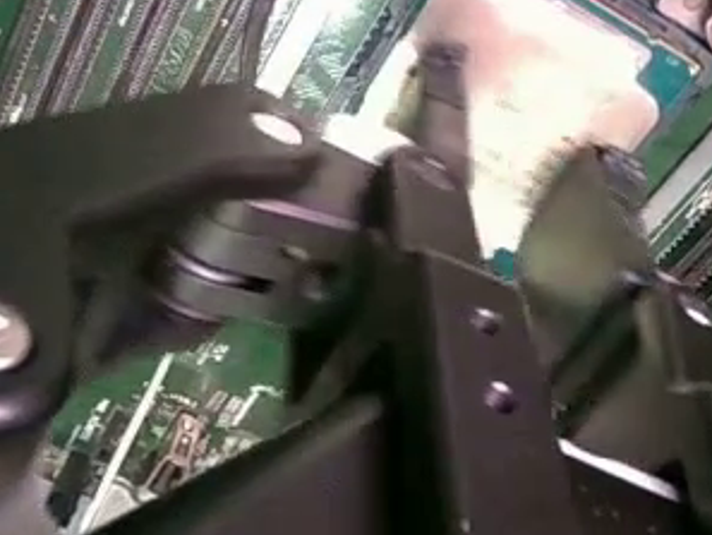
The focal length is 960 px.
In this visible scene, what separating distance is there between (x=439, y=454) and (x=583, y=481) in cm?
2.0

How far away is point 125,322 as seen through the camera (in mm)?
104

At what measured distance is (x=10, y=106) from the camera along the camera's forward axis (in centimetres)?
16.9

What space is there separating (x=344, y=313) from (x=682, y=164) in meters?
0.083

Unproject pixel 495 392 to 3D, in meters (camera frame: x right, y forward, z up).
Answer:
(0.012, 0.080, -0.010)

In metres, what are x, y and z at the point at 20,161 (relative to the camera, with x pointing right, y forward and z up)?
(-0.030, 0.086, 0.009)

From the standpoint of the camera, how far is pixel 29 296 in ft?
0.241

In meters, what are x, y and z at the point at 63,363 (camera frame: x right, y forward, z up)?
(-0.021, 0.070, -0.007)

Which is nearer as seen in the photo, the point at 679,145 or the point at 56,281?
the point at 56,281

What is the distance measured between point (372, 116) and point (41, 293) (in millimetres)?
91

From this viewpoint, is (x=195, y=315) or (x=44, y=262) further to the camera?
(x=195, y=315)

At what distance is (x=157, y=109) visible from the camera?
10.2 centimetres

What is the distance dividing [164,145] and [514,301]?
0.038 meters

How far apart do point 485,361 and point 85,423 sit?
16.2cm

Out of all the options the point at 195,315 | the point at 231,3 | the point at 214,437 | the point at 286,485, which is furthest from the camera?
the point at 214,437

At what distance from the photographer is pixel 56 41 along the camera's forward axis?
16.1cm

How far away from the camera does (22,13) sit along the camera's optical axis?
157 millimetres

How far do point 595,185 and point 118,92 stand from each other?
8.4 cm

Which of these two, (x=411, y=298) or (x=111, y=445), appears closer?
(x=411, y=298)

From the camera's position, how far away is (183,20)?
0.158m

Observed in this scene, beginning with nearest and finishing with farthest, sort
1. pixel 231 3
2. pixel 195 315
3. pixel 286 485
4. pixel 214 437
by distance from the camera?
pixel 286 485 → pixel 195 315 → pixel 231 3 → pixel 214 437

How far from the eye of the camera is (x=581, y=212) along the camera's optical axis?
0.134 m

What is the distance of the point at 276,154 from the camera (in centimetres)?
10.4
